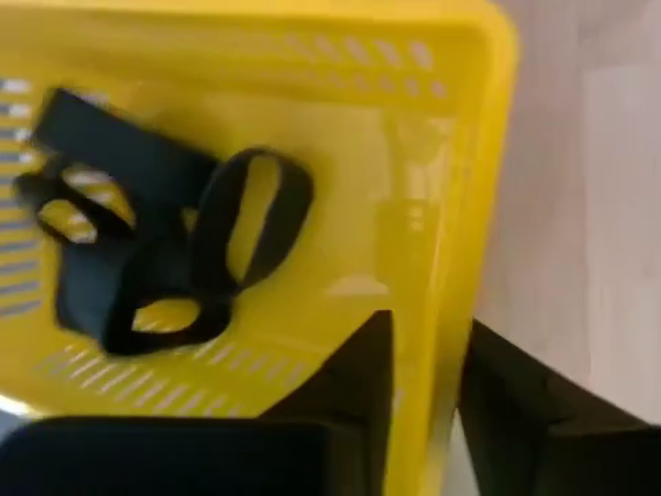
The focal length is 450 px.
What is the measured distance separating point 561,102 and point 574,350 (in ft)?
0.505

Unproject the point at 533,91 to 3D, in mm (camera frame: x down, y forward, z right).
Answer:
(-96, 262, 125)

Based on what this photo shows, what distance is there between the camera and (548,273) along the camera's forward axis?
268mm

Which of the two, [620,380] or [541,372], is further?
[620,380]

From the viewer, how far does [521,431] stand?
62 millimetres

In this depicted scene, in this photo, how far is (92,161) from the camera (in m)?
0.189

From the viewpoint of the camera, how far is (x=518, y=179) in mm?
270

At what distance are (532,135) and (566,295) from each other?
0.335ft

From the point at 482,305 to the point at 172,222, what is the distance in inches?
7.78

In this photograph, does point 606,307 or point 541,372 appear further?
point 606,307

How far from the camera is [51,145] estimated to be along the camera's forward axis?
19.1cm

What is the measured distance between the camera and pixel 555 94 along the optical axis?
0.257 metres

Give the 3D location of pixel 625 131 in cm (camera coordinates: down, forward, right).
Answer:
(-6.8, 24.3, 17.3)

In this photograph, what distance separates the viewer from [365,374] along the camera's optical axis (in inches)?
2.85

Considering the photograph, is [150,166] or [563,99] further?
[563,99]

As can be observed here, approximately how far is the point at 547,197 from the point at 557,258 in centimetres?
3.8

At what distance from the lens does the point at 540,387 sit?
6.5 cm

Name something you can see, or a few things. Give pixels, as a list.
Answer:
- yellow tray (413,207)
